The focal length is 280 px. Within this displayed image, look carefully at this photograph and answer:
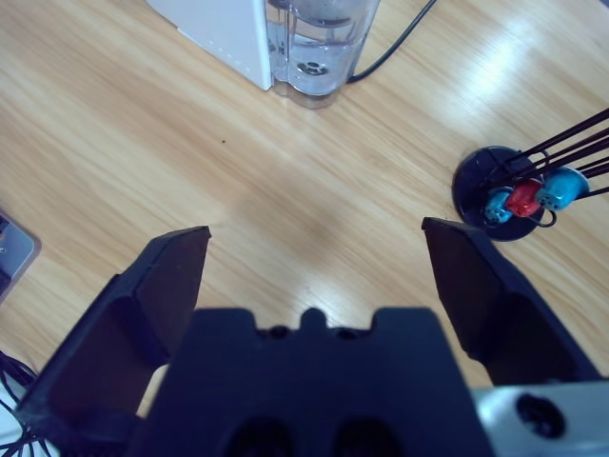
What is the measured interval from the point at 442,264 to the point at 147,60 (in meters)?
0.375

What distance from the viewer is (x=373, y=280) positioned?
308 mm

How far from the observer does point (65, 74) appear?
301 millimetres

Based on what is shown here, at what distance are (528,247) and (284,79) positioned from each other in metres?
0.334

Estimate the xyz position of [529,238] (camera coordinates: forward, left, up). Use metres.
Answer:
(0.328, -0.254, 0.004)

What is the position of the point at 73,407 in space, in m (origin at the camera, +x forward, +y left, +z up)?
(0.055, 0.047, -0.033)

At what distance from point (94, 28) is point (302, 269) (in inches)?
14.21

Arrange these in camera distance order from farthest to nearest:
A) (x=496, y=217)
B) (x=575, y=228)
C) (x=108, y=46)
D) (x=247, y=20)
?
(x=575, y=228), (x=108, y=46), (x=496, y=217), (x=247, y=20)

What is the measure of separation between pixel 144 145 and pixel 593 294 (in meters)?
0.541

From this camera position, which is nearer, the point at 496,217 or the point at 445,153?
the point at 496,217

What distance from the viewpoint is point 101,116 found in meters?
0.300

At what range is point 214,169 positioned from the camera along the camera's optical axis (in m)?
0.305

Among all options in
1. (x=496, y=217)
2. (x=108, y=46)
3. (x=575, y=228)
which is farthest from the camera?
(x=575, y=228)

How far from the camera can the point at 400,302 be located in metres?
0.308

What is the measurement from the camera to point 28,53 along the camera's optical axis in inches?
11.79

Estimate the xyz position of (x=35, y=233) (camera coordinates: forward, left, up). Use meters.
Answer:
(0.282, 0.282, 0.009)

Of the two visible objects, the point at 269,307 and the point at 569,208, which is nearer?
the point at 269,307

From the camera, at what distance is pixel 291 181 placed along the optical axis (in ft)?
1.021

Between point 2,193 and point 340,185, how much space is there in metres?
0.357

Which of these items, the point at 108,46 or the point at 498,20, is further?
the point at 498,20

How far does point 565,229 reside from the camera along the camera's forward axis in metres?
0.332

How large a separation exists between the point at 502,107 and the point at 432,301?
0.829 ft

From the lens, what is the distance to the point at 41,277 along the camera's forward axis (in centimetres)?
27.9
